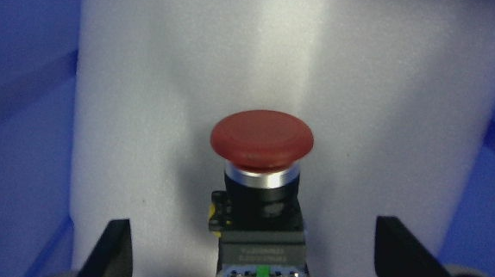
How far should the hand move laterally to line up with the red button? Answer: It comes to 0.4 centimetres right.
Which way, up or down in its own camera frame, should the end effector shift to point directly at the red button? Answer: The answer is up.
